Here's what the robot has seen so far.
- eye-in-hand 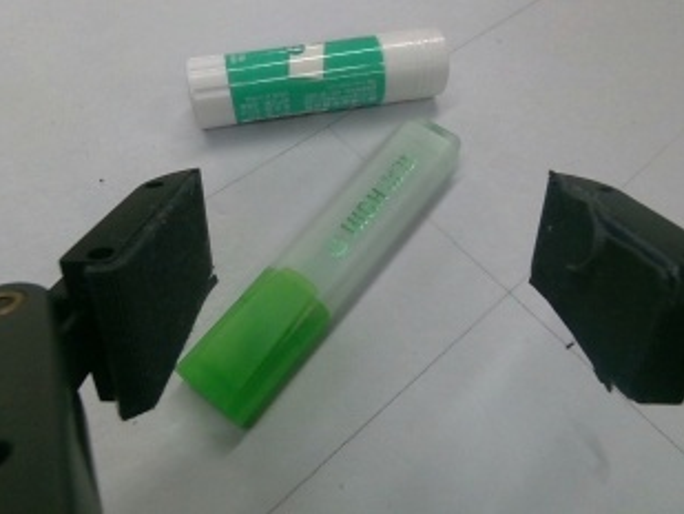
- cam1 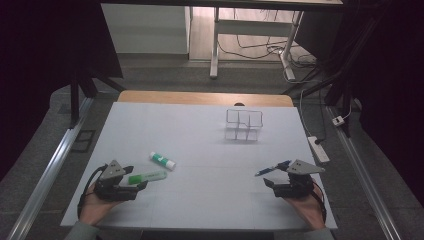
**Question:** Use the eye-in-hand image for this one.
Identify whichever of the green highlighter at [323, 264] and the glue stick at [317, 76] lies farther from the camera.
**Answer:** the glue stick

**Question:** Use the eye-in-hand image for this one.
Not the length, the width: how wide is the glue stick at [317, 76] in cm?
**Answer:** around 2.3 cm

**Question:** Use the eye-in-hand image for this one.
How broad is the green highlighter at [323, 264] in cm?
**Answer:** around 2.5 cm

